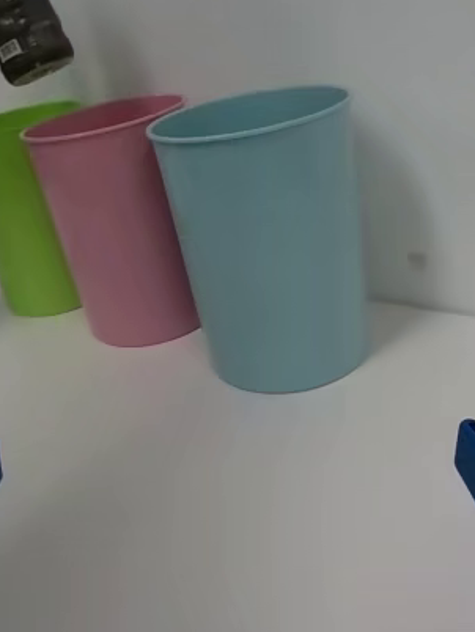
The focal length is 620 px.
Along the viewing direction, how far away is the spot at column 428, row 341? -> Looks like 556 mm.
Tell me which of the spot at column 354, row 65 and the spot at column 36, row 272 is more distant from the lens. -> That would be the spot at column 36, row 272.
How much distance lies between the spot at column 195, row 288 and the spot at column 29, row 260, point to point? -> 272 mm
Could you estimate how far the spot at column 29, row 260 is from the camera? -> The spot at column 29, row 260 sits about 695 mm away.
Would you say the spot at column 38, row 621 sits under 210 mm away from the camera? -> no
Find the real distance, not the image one, between the spot at column 173, row 220 and the spot at column 354, row 65. -> About 206 mm apart.
